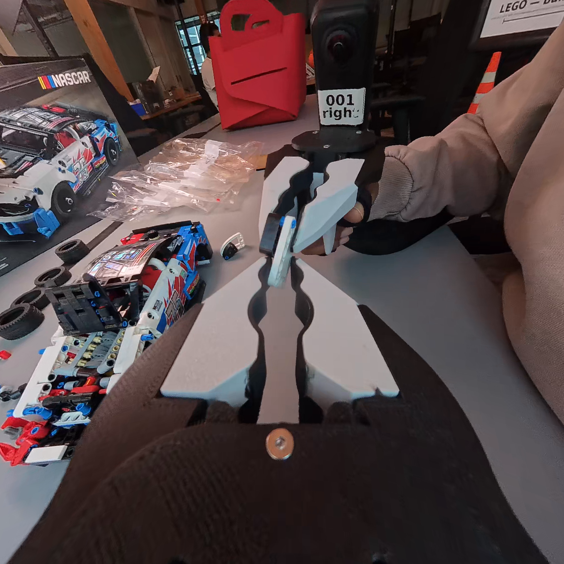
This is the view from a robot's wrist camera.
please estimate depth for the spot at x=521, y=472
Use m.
0.133 meters
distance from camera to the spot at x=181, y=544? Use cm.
3.8 centimeters
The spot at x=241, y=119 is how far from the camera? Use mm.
852 millimeters
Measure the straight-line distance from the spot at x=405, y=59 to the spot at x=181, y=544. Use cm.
476.4 centimeters
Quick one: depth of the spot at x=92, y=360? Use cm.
20.6 centimeters
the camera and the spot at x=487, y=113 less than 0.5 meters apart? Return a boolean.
True
